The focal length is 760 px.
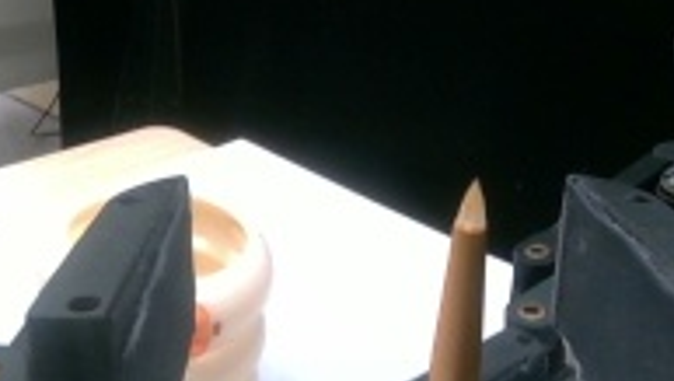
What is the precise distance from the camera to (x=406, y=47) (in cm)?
130.9

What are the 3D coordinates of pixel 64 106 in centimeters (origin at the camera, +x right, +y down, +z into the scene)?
(-52.4, -16.1, 143.1)

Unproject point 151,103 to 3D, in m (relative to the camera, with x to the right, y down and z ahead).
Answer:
(-0.380, -0.179, 1.536)

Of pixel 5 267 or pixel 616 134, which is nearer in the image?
pixel 5 267

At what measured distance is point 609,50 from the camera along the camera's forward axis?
1107 millimetres

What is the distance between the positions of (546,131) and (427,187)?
0.248 meters

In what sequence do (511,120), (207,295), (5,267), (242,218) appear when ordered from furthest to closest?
1. (511,120)
2. (5,267)
3. (242,218)
4. (207,295)

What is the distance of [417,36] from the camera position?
1292 mm

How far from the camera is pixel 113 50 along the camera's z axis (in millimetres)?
1449

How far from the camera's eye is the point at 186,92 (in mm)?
1592

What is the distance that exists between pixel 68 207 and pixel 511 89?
0.846 meters

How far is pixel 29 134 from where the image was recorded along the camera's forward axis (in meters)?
2.041

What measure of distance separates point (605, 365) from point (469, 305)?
0.026m

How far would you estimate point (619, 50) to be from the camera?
109.8cm

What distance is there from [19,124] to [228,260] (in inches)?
76.54

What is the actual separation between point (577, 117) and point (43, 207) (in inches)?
33.87

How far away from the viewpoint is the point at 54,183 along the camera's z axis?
580mm

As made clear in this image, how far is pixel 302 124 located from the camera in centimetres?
148.8

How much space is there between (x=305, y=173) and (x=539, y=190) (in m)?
0.697

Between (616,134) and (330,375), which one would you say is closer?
(330,375)

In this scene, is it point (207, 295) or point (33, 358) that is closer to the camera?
point (33, 358)

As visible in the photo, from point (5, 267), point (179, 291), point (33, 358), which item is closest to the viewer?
point (33, 358)

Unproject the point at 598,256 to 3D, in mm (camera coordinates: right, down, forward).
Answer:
(33, 8, 98)
